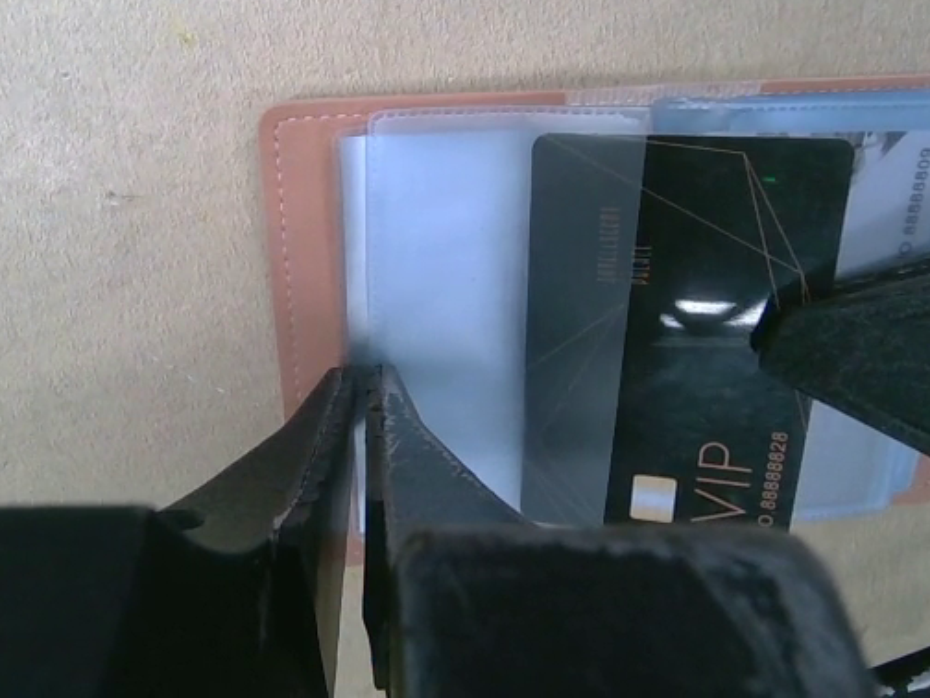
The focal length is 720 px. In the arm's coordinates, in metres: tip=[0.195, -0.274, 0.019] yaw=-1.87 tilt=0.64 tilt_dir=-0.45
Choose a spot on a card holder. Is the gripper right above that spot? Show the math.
Card holder: at (303, 276)
Spot straight below the gripper: (358, 372)
Error right in the picture ≈ -0.011 m
Error up in the picture ≈ 0.022 m
Picture right, in the arm's axes = (cos(yaw), sin(yaw)) = (cos(-1.87), sin(-1.87)) = (-0.295, -0.956)
Picture up, in the arm's axes = (-sin(yaw), cos(yaw)) = (0.956, -0.295)
Move = error right · picture right + error up · picture up = -0.011 · (-0.295, -0.956) + 0.022 · (0.956, -0.295) = (0.024, 0.004) m
Goal = tip + move = (0.195, -0.274) + (0.024, 0.004) = (0.219, -0.270) m
Length of the move = √(0.024² + 0.004²) = 0.024 m
Lined up (within 0.02 m)? 0.024 ≥ 0.02, so no
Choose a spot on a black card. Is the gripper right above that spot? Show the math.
Black card: at (668, 312)
Spot straight below the gripper: (358, 372)
Error right in the picture ≈ 0.061 m
Error up in the picture ≈ 0.016 m
Picture right, in the arm's axes = (cos(yaw), sin(yaw)) = (cos(-1.87), sin(-1.87)) = (-0.295, -0.956)
Picture up, in the arm's axes = (-sin(yaw), cos(yaw)) = (0.956, -0.295)
Move = error right · picture right + error up · picture up = 0.061 · (-0.295, -0.956) + 0.016 · (0.956, -0.295) = (-0.003, -0.063) m
Goal = tip + move = (0.195, -0.274) + (-0.003, -0.063) = (0.192, -0.337) m
Length of the move = √((-0.003)² + (-0.063)²) = 0.063 m
Lined up (within 0.02 m)? 0.063 ≥ 0.02, so no
